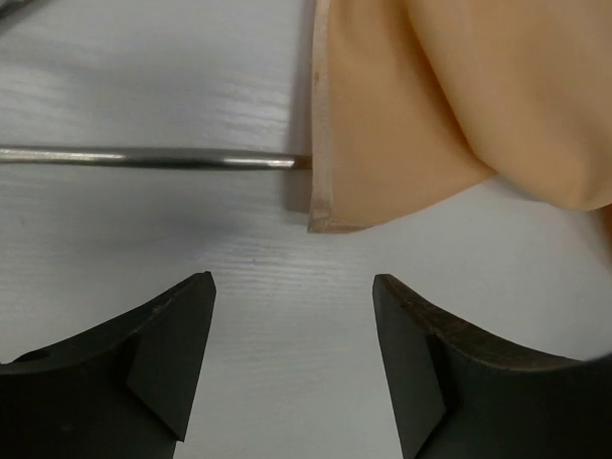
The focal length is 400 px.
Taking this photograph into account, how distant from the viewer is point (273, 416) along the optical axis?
8.65 inches

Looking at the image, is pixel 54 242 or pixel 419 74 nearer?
pixel 54 242

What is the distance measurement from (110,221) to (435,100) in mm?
162

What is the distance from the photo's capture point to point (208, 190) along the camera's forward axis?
17.2cm

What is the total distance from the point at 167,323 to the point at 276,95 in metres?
0.111

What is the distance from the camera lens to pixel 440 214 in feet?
0.749

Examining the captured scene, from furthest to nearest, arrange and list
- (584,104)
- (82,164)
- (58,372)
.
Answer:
(584,104), (82,164), (58,372)

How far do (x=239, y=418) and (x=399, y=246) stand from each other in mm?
129

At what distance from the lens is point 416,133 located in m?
0.201

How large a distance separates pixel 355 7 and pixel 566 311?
281 millimetres

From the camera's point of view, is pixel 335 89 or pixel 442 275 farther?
pixel 442 275

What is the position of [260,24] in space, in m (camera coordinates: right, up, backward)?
(-0.019, 0.084, -0.162)

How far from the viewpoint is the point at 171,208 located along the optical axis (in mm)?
168

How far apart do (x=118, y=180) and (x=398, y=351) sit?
124 millimetres

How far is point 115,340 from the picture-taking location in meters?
0.084

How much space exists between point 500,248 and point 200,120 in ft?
0.667

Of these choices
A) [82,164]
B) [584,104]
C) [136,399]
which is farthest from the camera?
[584,104]

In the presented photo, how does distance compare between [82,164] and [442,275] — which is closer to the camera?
[82,164]

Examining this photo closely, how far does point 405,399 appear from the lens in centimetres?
10.5

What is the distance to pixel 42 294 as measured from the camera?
15.7 cm

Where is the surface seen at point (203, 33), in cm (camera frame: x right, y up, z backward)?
(-4.0, 7.6, -15.5)

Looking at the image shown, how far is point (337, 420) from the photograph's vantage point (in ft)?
0.789

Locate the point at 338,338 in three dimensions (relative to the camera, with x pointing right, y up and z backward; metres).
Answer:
(0.019, -0.062, -0.223)
